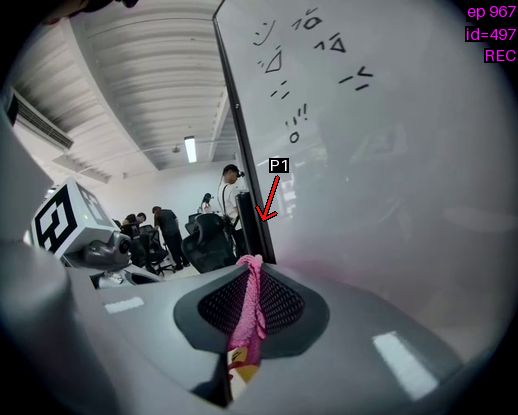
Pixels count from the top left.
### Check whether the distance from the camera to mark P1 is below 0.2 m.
yes

